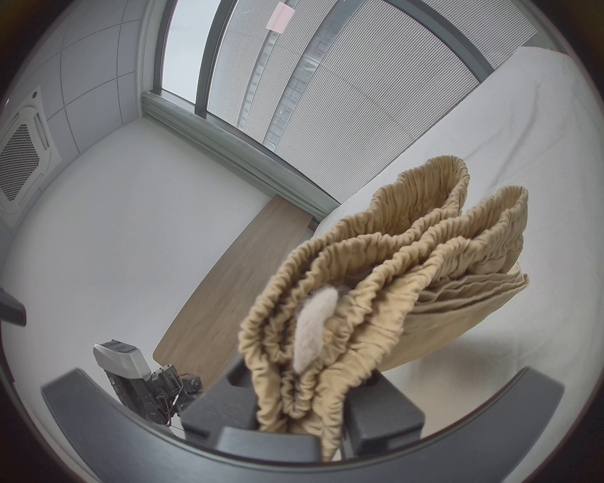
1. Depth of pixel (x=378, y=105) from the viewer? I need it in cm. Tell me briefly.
I'd estimate 71.7 centimeters.
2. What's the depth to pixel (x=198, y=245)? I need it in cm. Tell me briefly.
That's 100.3 centimeters.
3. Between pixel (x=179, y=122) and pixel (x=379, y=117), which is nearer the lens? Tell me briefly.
Pixel (x=379, y=117) sits closer.
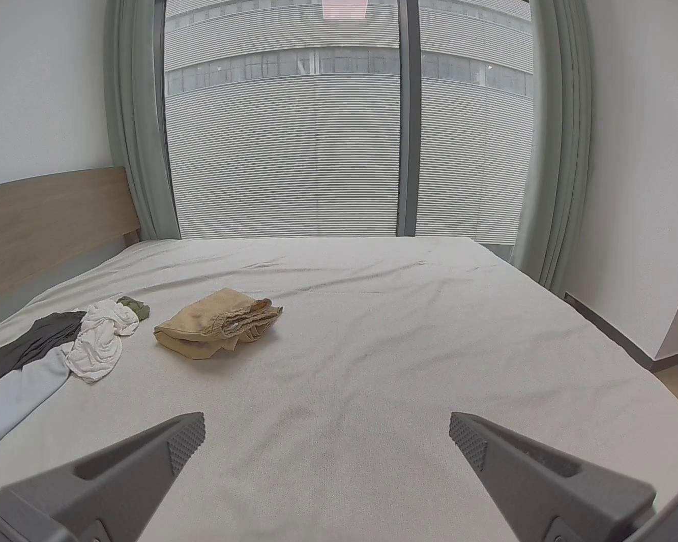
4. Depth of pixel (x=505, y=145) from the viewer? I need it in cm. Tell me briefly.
I'd estimate 124.2 centimeters.
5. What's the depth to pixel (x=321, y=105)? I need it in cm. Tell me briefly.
That's 129.1 centimeters.
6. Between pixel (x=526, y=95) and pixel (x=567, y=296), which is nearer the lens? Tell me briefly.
Pixel (x=526, y=95) sits closer.
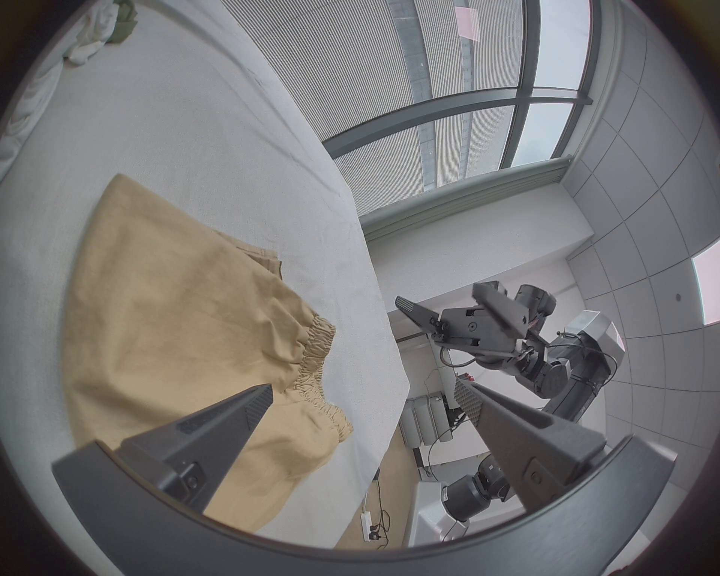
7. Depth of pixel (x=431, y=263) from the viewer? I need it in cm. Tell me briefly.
I'd estimate 184.3 centimeters.
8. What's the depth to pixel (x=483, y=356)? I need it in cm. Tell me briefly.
That's 19.2 centimeters.
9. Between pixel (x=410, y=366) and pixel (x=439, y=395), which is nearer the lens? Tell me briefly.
Pixel (x=439, y=395) sits closer.
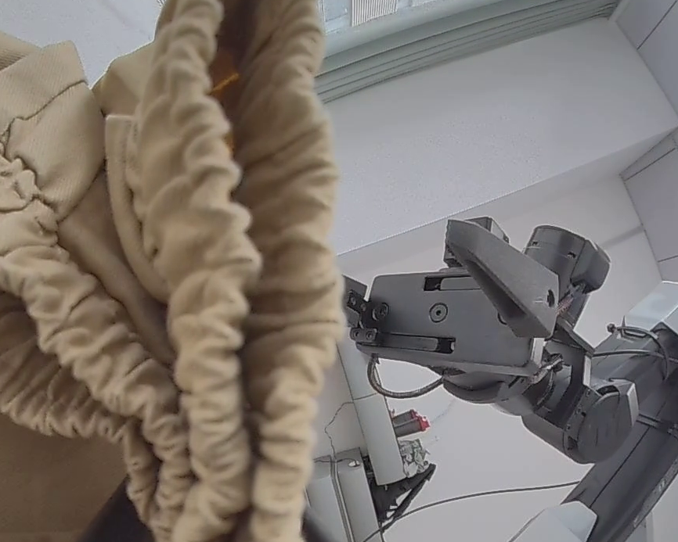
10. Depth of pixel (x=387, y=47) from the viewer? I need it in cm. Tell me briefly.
I'd estimate 172.7 centimeters.
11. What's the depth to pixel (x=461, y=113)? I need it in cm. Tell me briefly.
That's 201.2 centimeters.
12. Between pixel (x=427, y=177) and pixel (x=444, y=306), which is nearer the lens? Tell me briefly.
Pixel (x=444, y=306) sits closer.
